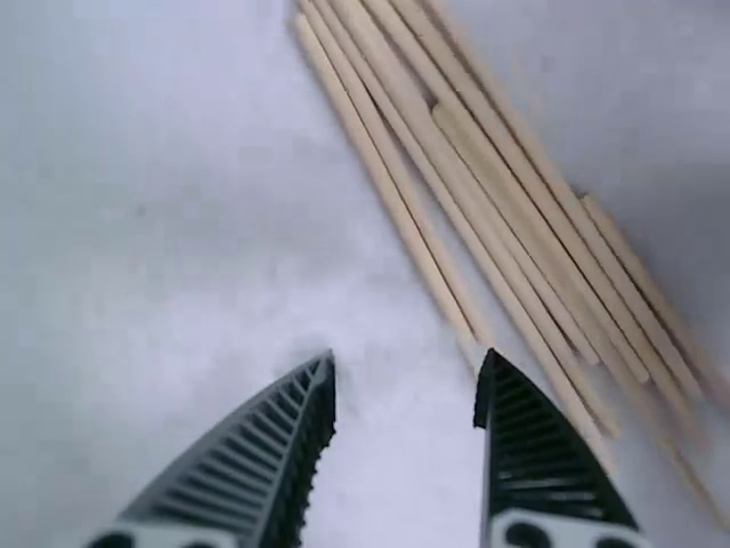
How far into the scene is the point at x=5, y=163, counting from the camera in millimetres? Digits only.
173
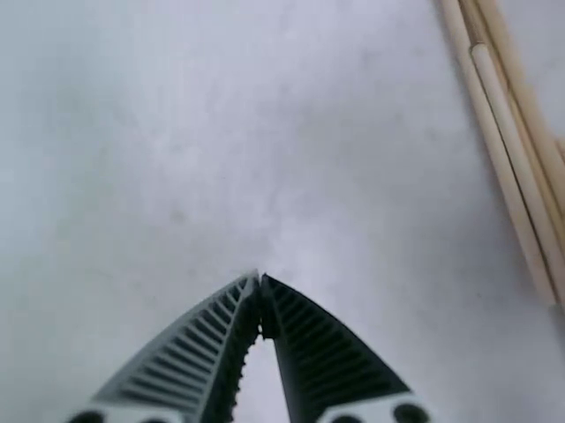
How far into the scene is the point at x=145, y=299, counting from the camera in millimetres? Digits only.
170
